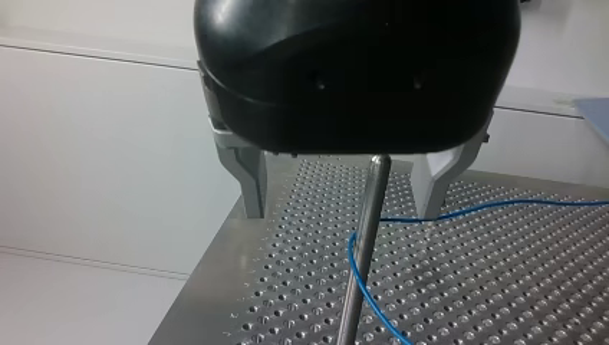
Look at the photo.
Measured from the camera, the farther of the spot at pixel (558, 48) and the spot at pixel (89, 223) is the spot at pixel (89, 223).
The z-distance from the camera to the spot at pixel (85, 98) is 1.23 m.
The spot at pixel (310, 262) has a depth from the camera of 0.42 m.
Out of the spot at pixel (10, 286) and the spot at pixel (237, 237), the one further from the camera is the spot at pixel (10, 286).
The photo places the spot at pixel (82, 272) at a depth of 1.44 m.
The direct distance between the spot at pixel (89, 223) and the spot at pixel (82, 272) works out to 0.17 m.
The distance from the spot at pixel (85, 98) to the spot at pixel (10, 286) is 0.63 m.
